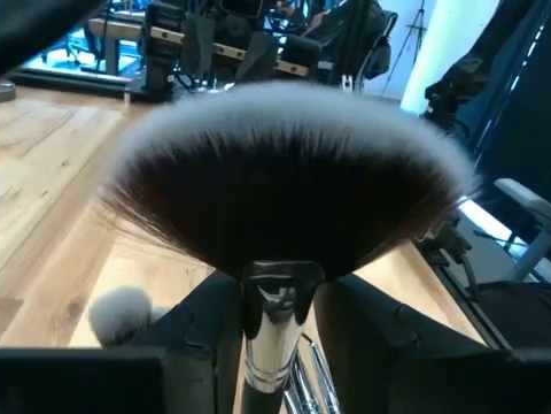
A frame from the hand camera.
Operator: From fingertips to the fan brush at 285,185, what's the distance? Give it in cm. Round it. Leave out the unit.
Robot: 4
